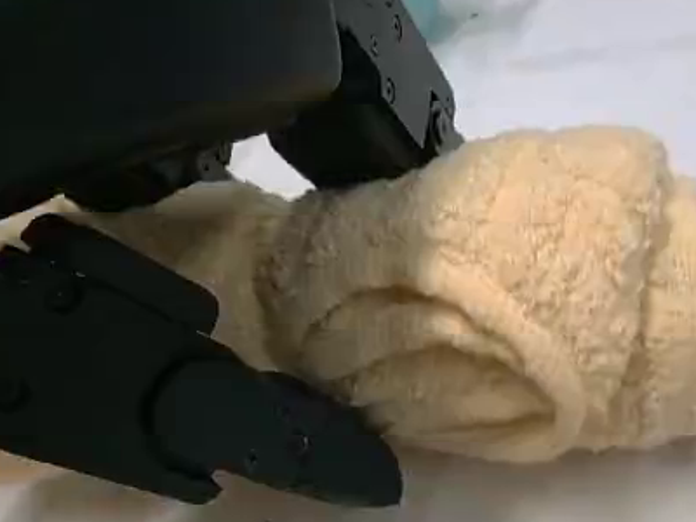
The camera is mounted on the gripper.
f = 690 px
- Need to know how much deeper the point at (554, 82) is than the roll at pixel (517, 294).
Options: 3.0 inches | 5.4 inches | 1.7 inches
- 5.4 inches
- Is the point at (275, 515) nearer to the camera than the point at (550, 100), or the other way round?
Options: the point at (275, 515) | the point at (550, 100)
- the point at (275, 515)
- From where the camera is, is the point at (582, 336) the more distant one compared to the point at (528, 47)?
Options: Yes | No
- No
- Quick one: depth of the point at (526, 68)?
Options: 10.3 inches | 6.1 inches
- 10.3 inches
- Quick one: depth of the point at (569, 475)?
Options: 3.1 inches | 5.6 inches | 1.7 inches | 0.9 inches
- 5.6 inches
